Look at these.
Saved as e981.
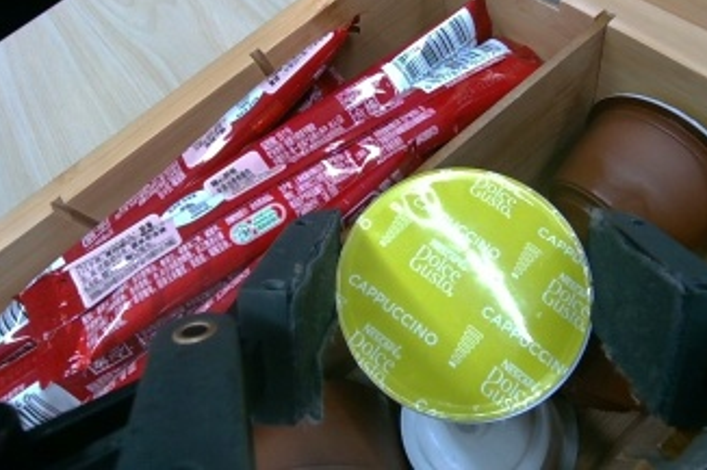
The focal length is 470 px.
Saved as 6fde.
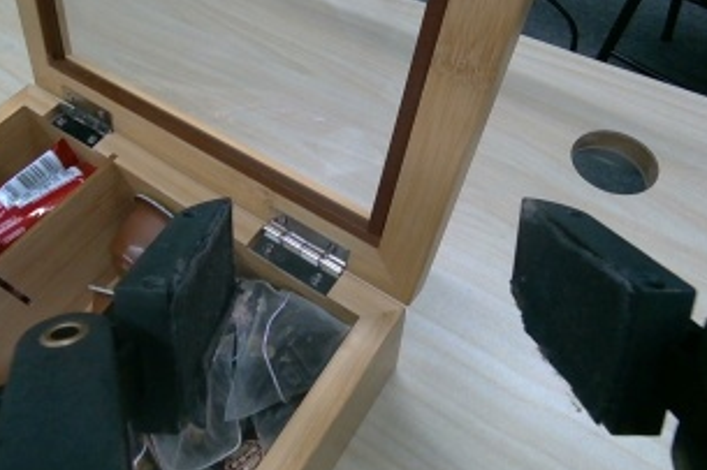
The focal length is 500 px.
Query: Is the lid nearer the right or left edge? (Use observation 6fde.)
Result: left
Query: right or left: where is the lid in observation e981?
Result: right
